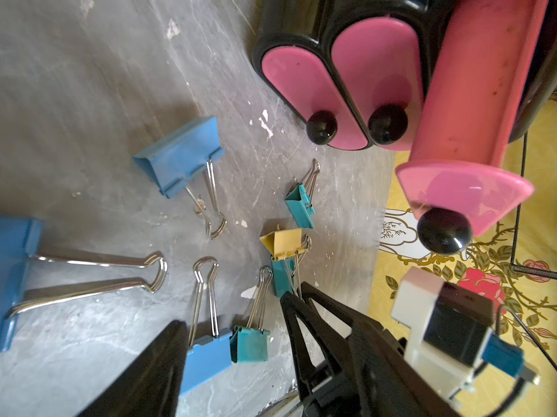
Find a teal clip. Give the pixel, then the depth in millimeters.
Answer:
[250, 346], 214 millimeters

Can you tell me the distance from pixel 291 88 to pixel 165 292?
0.181 metres

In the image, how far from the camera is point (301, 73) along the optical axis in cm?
17.9

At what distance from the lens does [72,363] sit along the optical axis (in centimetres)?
11.4

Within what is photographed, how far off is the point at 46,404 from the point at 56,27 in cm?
16.2

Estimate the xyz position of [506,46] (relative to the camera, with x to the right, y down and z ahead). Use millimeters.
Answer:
(92, -62, 98)

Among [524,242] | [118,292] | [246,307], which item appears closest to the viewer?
[118,292]

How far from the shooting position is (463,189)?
0.349ft

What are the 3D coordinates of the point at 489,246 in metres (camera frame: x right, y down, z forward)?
(0.532, 0.091, 0.623)

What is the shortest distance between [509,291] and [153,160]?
0.797m

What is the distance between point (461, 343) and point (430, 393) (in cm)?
10.0

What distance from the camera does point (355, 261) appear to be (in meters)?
0.512

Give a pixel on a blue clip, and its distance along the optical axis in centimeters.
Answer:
(207, 357), 16.8 centimeters

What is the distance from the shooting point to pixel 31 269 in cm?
9.7

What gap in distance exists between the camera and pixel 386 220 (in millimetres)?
754

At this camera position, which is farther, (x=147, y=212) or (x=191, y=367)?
(x=191, y=367)

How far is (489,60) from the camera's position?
0.331 ft

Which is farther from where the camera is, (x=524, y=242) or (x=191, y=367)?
(x=524, y=242)

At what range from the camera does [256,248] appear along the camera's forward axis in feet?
0.742
